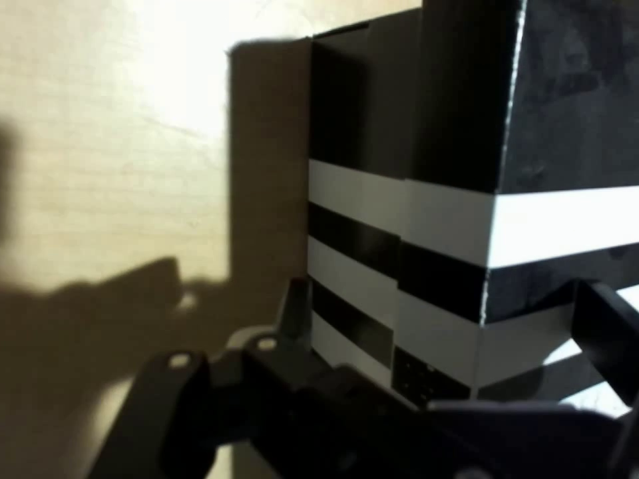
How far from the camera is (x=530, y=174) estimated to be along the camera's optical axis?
0.130m

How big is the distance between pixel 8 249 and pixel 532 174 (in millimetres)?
188

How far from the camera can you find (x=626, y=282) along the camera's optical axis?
0.168m

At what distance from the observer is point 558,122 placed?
5.13 inches

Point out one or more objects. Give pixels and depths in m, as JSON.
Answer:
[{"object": "shoe box", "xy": [452, 219], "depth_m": 0.140}]

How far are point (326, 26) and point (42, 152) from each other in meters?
0.131

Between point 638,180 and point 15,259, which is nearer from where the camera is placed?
point 638,180

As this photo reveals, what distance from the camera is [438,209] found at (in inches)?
5.72

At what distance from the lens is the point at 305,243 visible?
0.255m

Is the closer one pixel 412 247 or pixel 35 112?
pixel 412 247

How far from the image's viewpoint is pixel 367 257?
193mm

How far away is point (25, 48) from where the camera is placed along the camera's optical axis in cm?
17.9

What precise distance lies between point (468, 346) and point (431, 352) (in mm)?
17

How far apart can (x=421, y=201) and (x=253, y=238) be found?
110mm

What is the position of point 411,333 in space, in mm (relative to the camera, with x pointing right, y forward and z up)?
(31, 163, -32)

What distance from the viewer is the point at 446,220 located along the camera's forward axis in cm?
14.2

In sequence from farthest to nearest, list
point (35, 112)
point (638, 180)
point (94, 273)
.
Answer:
1. point (94, 273)
2. point (35, 112)
3. point (638, 180)

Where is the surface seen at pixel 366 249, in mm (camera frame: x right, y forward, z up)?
(19, 193, -4)
